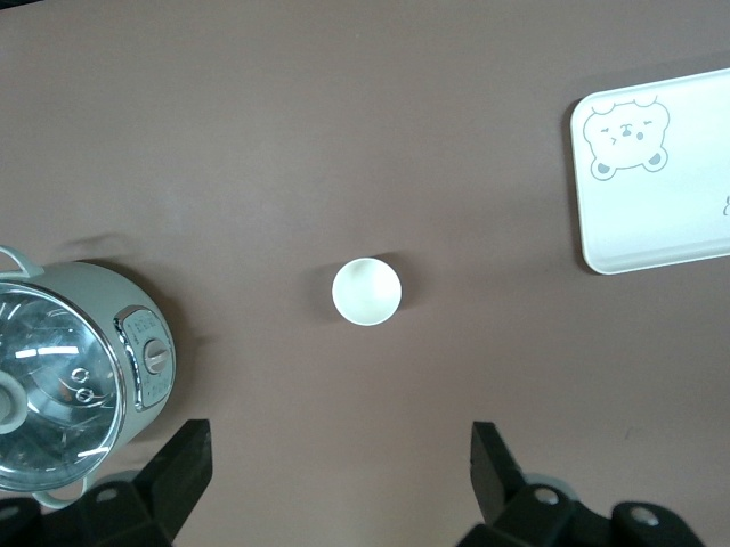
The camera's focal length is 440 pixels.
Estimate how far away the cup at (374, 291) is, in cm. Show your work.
True span ≈ 7.9 cm
Edges: (332, 291), (400, 291)
Span in the image = 400 - 332 = 68 px
Distance = focal length · true span / span in the image = 440 · 7.9 / 68 = 51.1 cm
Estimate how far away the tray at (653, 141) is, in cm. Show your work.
True span ≈ 22.0 cm
Edges: (648, 85), (665, 264)
Span in the image = √((665 - 648)² + (264 - 85)²) = 180 px
Distance = focal length · true span / span in the image = 440 · 22.0 / 180 = 53.8 cm
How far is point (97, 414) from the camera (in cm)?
52.5
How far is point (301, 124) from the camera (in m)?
0.548
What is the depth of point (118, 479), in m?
0.112
